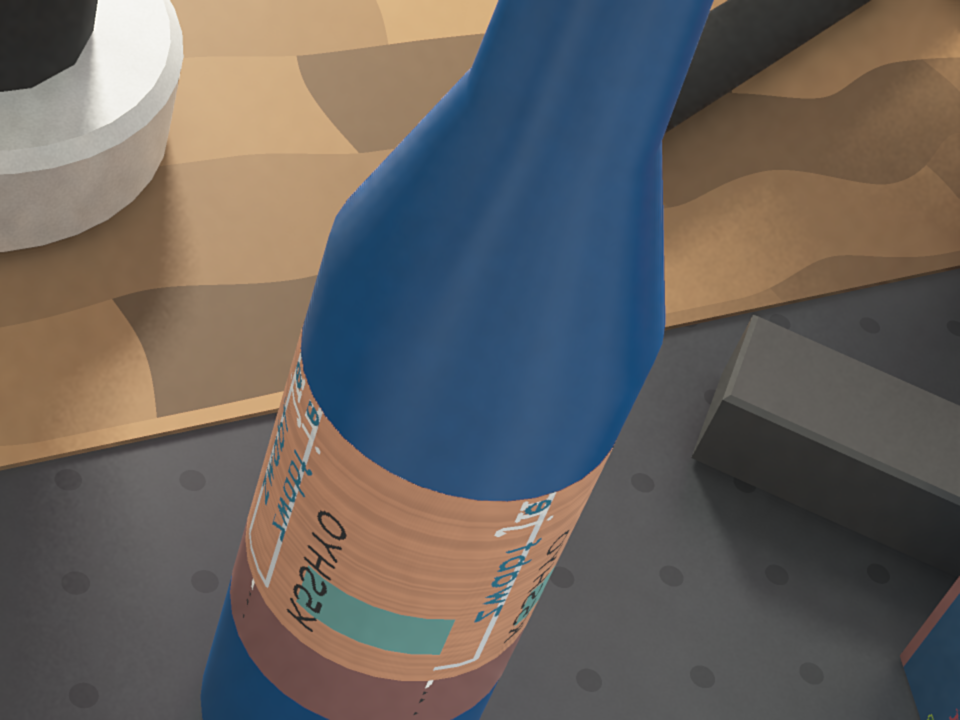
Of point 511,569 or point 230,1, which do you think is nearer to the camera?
point 511,569

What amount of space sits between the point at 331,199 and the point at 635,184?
24.7 cm

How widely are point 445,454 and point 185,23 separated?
0.288 meters

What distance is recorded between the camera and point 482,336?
0.302 metres

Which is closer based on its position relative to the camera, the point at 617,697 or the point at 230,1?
the point at 617,697

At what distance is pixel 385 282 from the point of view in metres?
0.307

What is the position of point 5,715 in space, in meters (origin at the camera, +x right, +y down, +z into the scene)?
(-0.100, 0.075, 0.404)

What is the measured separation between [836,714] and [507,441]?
0.183 m

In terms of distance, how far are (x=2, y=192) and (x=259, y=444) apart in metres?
0.088

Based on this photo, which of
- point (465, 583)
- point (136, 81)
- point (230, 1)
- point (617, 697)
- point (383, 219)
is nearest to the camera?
point (383, 219)

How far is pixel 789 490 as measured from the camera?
499 mm

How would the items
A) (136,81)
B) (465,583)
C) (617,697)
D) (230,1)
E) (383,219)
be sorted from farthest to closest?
(230,1) > (136,81) > (617,697) > (465,583) > (383,219)

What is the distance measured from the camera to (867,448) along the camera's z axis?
48.6 centimetres

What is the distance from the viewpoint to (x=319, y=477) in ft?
1.105

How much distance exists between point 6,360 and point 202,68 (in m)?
0.129

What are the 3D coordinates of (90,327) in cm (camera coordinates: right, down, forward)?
(-9.7, -0.8, 47.9)

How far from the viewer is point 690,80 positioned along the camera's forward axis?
57.6cm

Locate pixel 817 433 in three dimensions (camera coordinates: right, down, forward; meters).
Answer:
(0.085, 0.019, 0.485)

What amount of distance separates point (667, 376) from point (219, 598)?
149mm

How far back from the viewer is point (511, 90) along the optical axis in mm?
285

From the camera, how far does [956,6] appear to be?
0.686 m

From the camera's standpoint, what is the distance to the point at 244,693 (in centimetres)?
39.0
